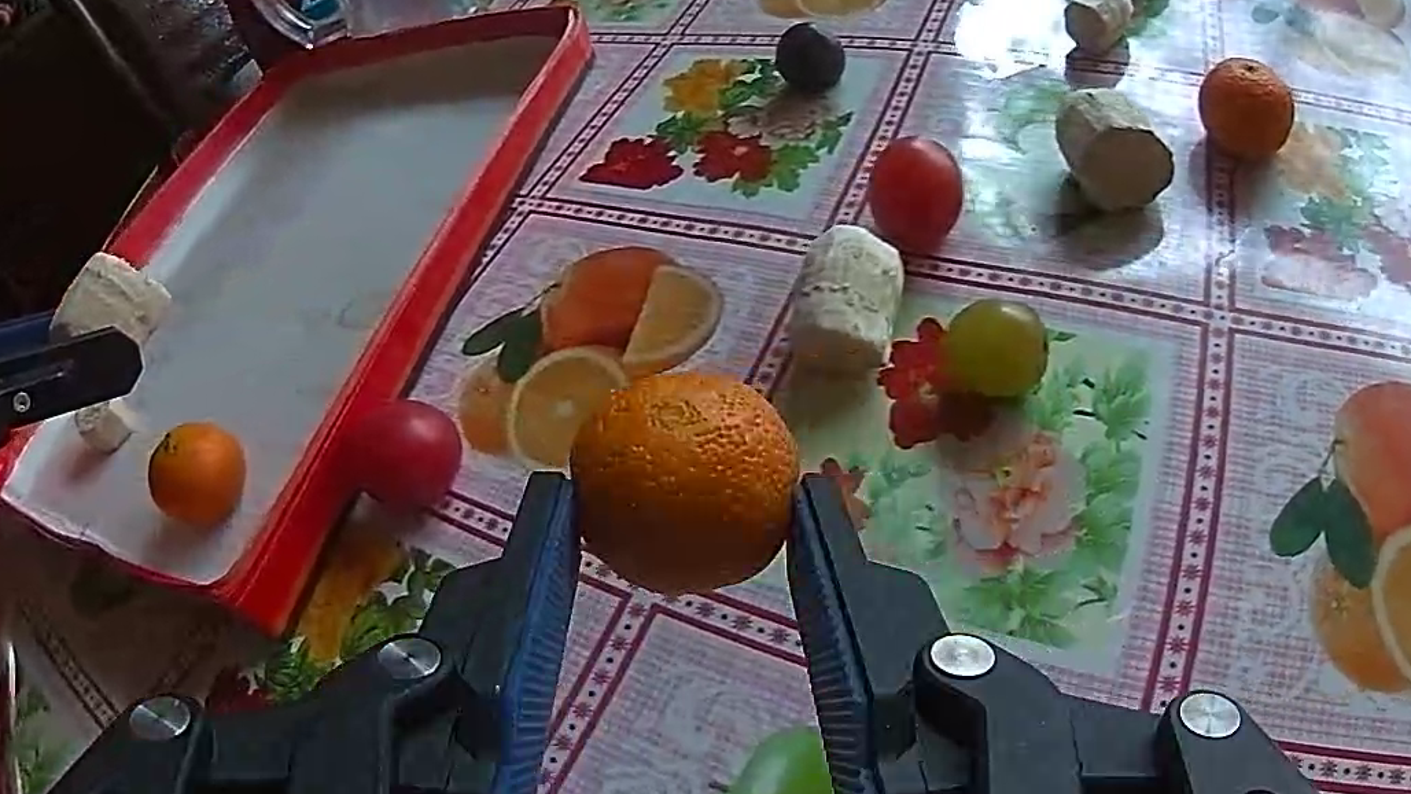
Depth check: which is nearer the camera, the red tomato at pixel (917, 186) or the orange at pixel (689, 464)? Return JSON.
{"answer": "orange"}
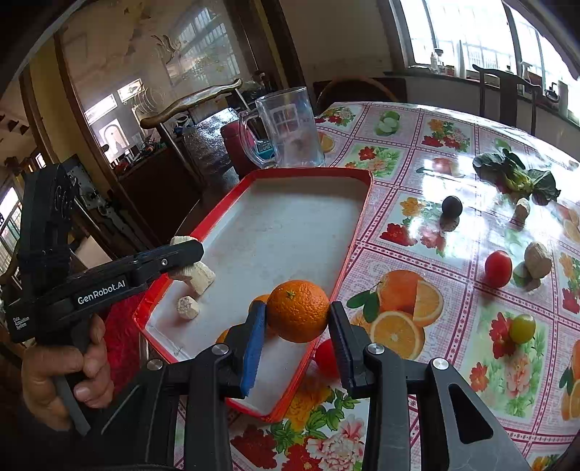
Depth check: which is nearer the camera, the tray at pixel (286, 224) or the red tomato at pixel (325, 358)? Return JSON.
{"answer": "red tomato"}
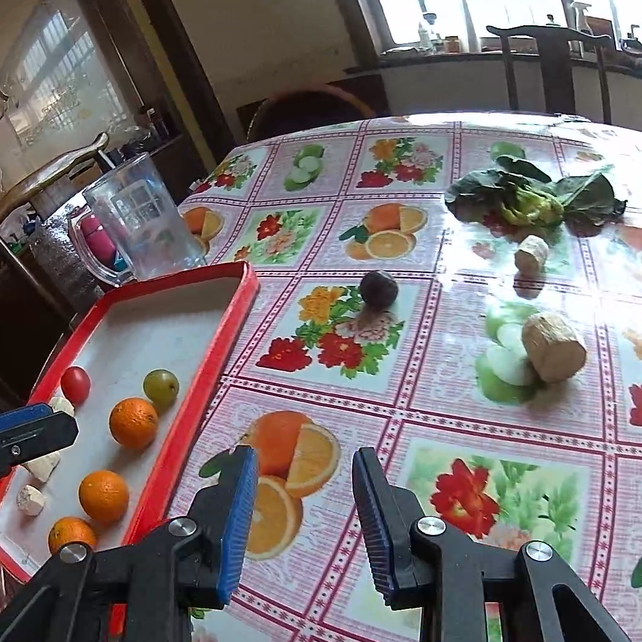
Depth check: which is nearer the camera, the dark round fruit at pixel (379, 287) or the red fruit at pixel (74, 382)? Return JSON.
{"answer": "dark round fruit"}
